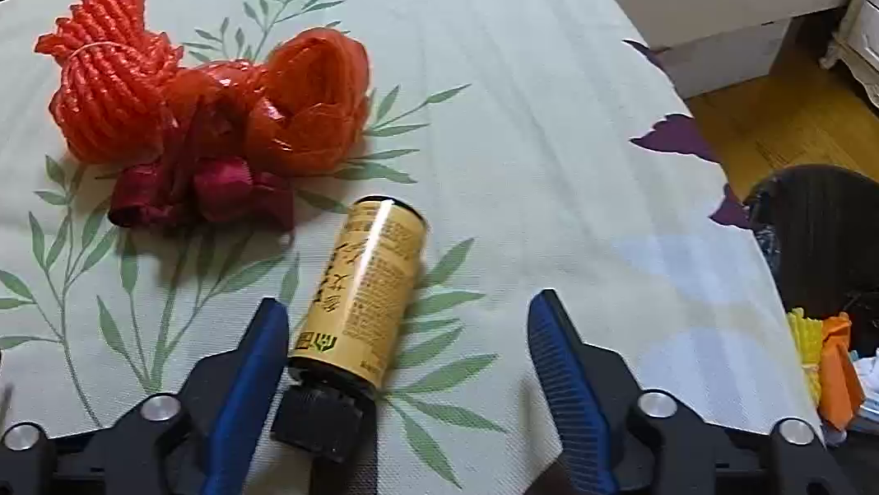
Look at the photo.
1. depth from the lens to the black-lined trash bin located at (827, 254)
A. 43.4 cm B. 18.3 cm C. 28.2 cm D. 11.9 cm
C
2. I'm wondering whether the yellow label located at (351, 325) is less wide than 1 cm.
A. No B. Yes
A
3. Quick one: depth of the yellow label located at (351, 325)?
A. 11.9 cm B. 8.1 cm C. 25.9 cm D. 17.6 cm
A
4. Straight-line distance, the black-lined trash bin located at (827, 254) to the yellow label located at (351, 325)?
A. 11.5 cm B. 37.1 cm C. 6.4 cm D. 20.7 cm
B
